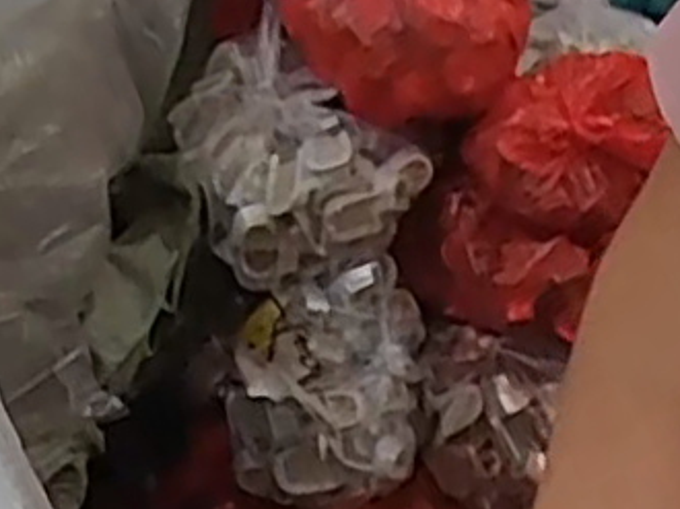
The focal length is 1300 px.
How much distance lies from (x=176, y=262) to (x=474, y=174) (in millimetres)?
279

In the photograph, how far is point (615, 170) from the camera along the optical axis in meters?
1.11

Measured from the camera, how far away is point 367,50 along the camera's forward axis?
43.99 inches

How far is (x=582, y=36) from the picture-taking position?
1258mm

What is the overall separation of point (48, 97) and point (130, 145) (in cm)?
12.3

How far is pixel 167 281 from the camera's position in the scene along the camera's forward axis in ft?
3.70

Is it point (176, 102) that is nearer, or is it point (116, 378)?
point (116, 378)

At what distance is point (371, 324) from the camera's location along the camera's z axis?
1.16 metres

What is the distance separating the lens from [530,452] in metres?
1.12

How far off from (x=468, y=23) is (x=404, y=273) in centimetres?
22.9

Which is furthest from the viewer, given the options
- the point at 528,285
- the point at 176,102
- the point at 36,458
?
the point at 176,102

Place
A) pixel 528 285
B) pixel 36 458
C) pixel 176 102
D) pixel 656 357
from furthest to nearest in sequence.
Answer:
pixel 176 102, pixel 528 285, pixel 36 458, pixel 656 357

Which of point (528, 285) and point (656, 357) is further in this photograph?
point (528, 285)

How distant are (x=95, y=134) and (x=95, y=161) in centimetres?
2.2

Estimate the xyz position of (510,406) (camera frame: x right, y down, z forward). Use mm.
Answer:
(146, 131, 1128)

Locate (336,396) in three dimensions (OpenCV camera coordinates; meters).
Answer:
(-0.003, 0.122, 1.114)

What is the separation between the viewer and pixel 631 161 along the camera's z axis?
1.12 meters

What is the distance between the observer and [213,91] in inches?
48.25

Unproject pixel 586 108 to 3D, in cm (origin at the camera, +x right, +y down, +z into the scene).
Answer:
(20.8, -12.4, 110.5)

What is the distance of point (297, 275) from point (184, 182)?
13.0 cm

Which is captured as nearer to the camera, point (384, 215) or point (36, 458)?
point (36, 458)

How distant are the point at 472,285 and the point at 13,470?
33.24 inches

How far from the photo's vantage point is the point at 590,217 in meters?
1.11
